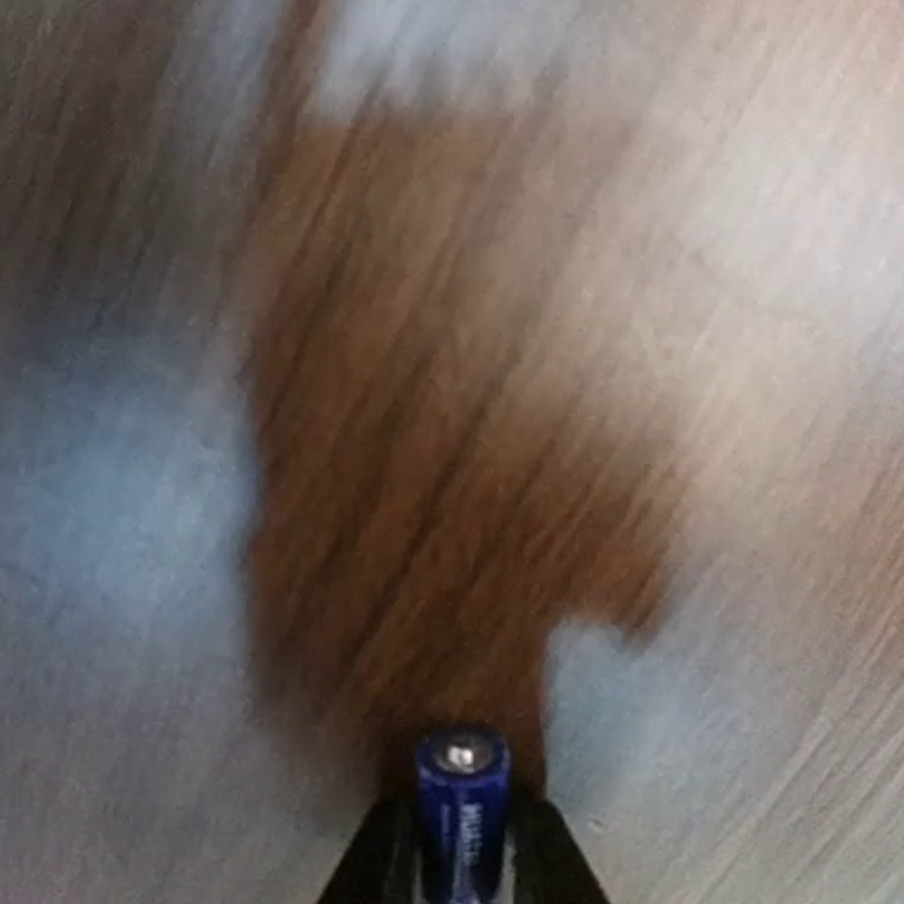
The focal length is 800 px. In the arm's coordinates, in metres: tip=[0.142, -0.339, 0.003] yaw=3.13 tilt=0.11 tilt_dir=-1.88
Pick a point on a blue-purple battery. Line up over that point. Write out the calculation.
Blue-purple battery: at (460, 824)
Spot straight below the gripper: (464, 834)
Offset right in the picture ≈ -0.001 m
Offset up in the picture ≈ 0.010 m
Picture right, in the arm's axes = (cos(yaw), sin(yaw)) = (cos(3.13), sin(3.13)) = (-1.000, 0.012)
Picture up, in the arm's axes = (-sin(yaw), cos(yaw)) = (-0.012, -1.000)
Move = offset right · picture right + offset up · picture up = -0.001 · (-1.000, 0.012) + 0.010 · (-0.012, -1.000) = (0.001, -0.010) m
Goal = tip + move = (0.142, -0.339) + (0.001, -0.010) = (0.143, -0.349) m
Length of the move = √(0.001² + (-0.010)²) = 0.010 m
Lined up to begin with (within 0.02 m)? 0.010 < 0.02, so yes
